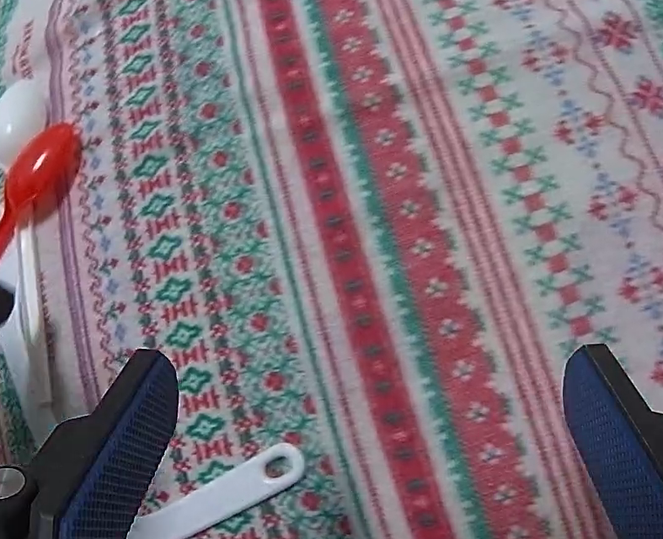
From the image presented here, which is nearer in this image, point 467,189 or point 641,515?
point 641,515

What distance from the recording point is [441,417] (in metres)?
0.202

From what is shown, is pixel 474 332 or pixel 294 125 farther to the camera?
pixel 294 125

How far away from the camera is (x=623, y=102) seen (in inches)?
7.98

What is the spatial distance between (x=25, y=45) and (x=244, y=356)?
203 millimetres

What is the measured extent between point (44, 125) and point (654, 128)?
262 millimetres

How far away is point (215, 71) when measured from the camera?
24.9cm

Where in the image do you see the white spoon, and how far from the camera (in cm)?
[19,114], 27.3 cm

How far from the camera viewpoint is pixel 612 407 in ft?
0.256

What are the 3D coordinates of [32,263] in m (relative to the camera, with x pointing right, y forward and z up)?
(-0.133, 0.258, -0.001)

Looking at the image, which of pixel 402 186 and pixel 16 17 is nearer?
pixel 402 186

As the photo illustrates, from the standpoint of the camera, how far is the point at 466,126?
0.217m

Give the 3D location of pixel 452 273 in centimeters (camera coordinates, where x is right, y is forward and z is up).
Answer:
(4.1, 21.0, -0.2)

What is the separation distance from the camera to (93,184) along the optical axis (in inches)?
10.14

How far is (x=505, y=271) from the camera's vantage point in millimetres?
205

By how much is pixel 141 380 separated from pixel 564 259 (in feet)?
0.509

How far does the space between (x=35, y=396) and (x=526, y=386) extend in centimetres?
19.6

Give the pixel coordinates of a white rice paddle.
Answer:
(219, 509)

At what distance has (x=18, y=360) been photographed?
0.823ft
